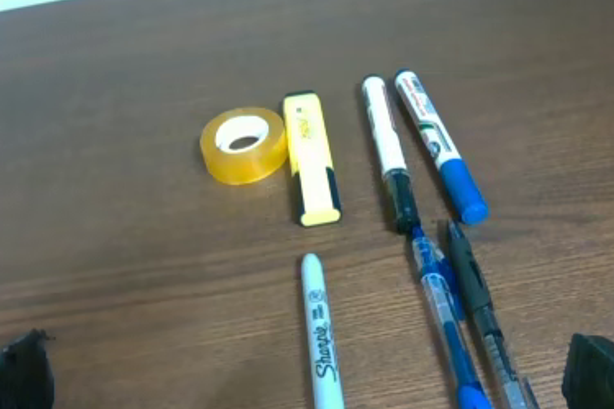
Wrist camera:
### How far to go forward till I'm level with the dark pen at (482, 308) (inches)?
4.9

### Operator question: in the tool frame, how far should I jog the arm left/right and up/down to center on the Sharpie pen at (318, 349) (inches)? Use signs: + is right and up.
0.1, -4.0

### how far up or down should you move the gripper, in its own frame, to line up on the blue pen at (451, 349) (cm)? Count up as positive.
-10.0

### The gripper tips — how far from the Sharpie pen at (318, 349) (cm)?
14.8

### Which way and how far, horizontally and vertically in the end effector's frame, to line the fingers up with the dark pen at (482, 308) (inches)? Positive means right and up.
3.0, -3.5

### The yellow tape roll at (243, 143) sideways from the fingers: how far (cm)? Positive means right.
-4.7

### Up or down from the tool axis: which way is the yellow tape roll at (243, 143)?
down

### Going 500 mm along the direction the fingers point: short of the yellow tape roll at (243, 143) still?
No.

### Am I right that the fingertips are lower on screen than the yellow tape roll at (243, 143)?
Yes.

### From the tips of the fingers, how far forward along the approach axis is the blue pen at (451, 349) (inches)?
4.3

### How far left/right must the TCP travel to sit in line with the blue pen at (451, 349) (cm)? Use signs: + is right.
6.1

